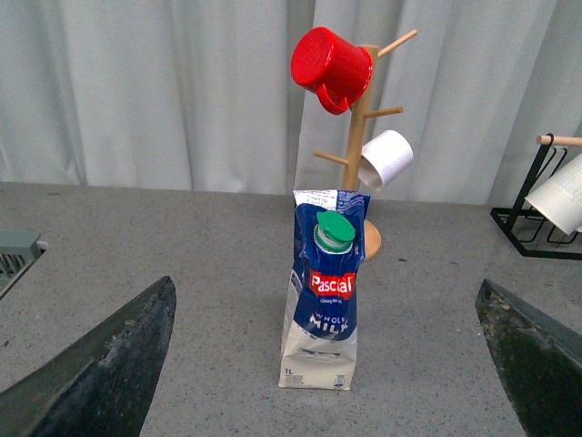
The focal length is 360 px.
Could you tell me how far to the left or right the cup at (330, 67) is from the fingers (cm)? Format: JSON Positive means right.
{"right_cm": 3.4}
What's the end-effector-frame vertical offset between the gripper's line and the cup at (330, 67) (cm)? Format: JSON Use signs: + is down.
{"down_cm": -2.1}
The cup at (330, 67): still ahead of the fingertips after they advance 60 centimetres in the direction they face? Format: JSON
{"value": false}
